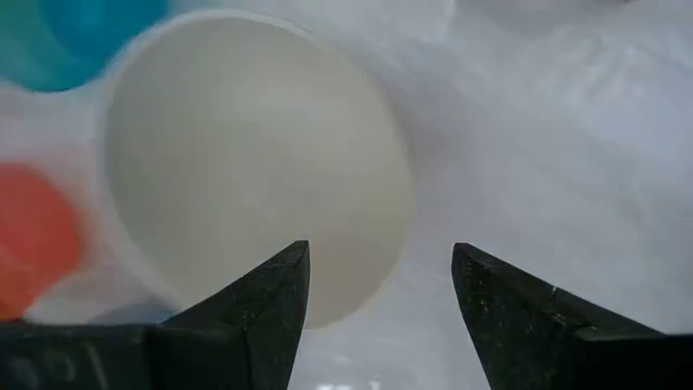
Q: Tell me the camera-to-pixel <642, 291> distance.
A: approximately 23.0 centimeters
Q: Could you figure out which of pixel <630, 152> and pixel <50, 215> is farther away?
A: pixel <50, 215>
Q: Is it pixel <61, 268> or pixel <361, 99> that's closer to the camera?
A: pixel <361, 99>
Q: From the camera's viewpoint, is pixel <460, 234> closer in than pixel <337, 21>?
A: no
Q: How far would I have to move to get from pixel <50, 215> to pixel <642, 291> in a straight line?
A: approximately 42.7 centimeters
